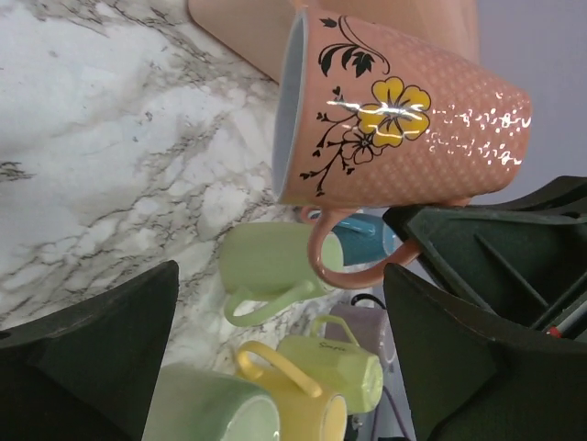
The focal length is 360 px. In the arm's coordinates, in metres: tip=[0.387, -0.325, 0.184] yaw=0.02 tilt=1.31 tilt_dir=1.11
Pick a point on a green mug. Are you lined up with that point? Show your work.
Green mug: pixel (339, 365)
Going straight down, the gripper lands at: (65, 274)
Gap right in the picture ~ 0.251 m
Gap up in the picture ~ -0.095 m
Picture right, in the arm's axes = (cos(yaw), sin(yaw)) = (cos(0.02), sin(0.02)) = (1.000, 0.020)
Picture up, in the arm's axes = (-sin(yaw), cos(yaw)) = (-0.020, 1.000)
Move = gap right * picture right + gap up * picture up = 0.251 * (1.000, 0.020) + (-0.095) * (-0.020, 1.000) = (0.253, -0.090) m
Target = tip + move = (0.387, -0.325) + (0.253, -0.090) = (0.640, -0.415) m
Distance to move = sqrt(0.253**2 + (-0.090)**2) = 0.269 m
Lined up (within 0.02 m)? 0.269 >= 0.02, so no
